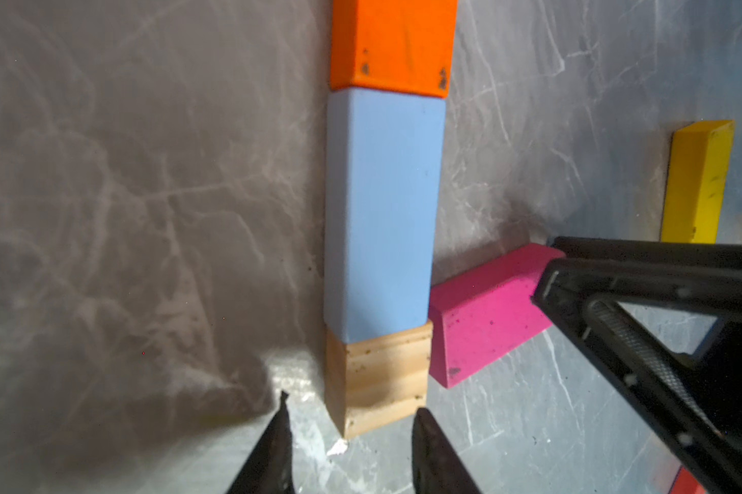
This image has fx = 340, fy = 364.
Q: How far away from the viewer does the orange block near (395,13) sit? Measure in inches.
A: 3.1 in, roughly.
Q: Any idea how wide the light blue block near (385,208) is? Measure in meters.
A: My estimate is 0.030 m.
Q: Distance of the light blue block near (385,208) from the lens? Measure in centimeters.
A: 8.7 cm.
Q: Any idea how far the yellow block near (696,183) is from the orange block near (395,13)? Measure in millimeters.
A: Around 193 mm, point to point.
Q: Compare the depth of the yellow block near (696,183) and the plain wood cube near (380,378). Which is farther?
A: That's the yellow block.
